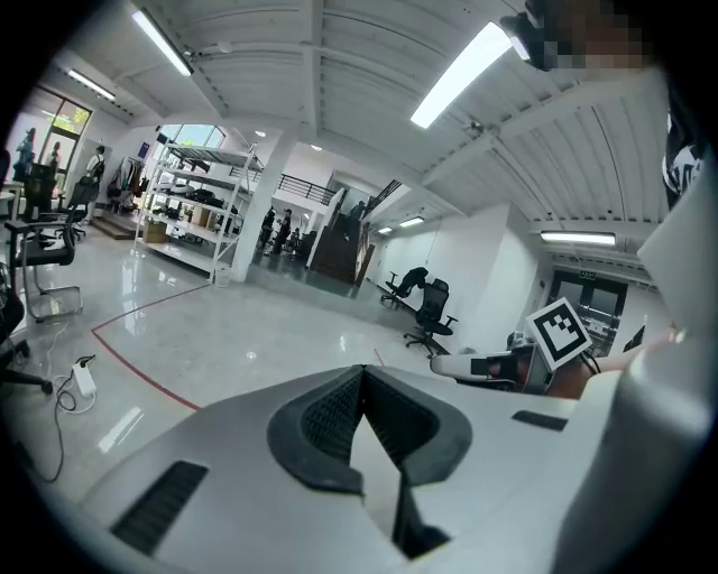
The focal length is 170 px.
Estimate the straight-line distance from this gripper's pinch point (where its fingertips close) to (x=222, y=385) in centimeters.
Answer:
117.0

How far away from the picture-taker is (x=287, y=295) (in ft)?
8.847

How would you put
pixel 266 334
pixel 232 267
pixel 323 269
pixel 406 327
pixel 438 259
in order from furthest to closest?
pixel 323 269 > pixel 438 259 > pixel 406 327 > pixel 232 267 > pixel 266 334

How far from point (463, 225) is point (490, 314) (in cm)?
186.4

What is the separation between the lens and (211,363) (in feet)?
2.786

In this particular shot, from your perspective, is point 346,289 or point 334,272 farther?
point 334,272

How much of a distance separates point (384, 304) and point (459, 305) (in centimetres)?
148.3

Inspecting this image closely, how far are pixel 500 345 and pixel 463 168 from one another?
3078mm

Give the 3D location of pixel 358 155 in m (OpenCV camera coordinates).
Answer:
(-0.005, -2.167, 2.381)

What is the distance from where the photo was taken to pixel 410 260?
4789mm

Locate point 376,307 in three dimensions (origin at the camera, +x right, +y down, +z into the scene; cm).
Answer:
(31.9, 38.7, 303.3)

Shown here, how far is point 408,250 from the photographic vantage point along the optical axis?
500.7 cm

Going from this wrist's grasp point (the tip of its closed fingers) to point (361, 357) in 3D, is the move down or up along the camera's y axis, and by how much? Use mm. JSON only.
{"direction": "down", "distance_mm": 713}

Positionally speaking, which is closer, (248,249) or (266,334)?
(266,334)

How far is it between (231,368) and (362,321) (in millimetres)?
2188

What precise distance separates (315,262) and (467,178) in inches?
149.50

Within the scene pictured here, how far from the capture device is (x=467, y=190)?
2.411 meters

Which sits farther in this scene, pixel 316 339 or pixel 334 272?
pixel 334 272

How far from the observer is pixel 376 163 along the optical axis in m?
2.452

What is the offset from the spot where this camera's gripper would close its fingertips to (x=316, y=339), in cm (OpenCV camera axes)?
(-46.3, 52.2, 165.9)

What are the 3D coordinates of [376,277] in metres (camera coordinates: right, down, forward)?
(0.661, -0.337, 6.305)

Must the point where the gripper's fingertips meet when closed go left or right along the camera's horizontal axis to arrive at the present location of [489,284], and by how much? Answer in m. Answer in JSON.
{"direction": "right", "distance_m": 2.013}

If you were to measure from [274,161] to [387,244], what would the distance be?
497.7 cm

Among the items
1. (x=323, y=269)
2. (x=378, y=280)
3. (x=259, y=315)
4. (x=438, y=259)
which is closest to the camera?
(x=259, y=315)

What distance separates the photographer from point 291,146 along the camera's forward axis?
84.86 inches

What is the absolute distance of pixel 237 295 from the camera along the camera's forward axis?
194.1cm

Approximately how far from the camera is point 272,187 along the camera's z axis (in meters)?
2.241
